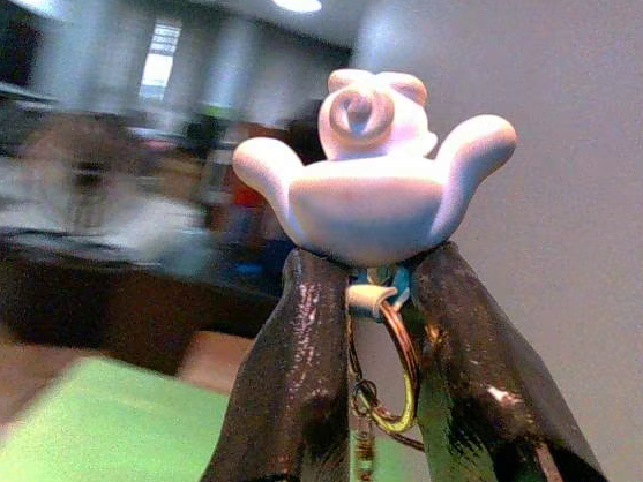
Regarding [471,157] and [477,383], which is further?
[471,157]

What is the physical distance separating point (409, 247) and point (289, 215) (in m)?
0.02

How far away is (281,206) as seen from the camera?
93 millimetres

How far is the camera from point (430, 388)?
0.07m

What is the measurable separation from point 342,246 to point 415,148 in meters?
0.03

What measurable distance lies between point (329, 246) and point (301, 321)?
0.02 m

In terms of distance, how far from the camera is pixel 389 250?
0.09 m

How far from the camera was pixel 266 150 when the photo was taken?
96mm

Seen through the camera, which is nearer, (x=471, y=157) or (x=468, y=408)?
(x=468, y=408)

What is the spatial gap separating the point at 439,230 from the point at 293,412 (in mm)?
44

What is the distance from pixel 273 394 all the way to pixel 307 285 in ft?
0.07

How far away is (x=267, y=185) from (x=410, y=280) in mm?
34

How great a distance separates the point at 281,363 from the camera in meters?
0.06

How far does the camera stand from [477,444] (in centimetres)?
6.0

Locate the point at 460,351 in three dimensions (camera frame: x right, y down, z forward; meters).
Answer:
(0.019, 0.015, 0.063)

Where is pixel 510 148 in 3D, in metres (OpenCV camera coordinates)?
(0.037, -0.018, 0.088)

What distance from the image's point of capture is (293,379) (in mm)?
61

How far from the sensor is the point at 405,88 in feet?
0.31

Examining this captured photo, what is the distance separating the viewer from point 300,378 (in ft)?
0.20

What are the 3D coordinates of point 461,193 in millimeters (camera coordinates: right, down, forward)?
(26, -9, 85)
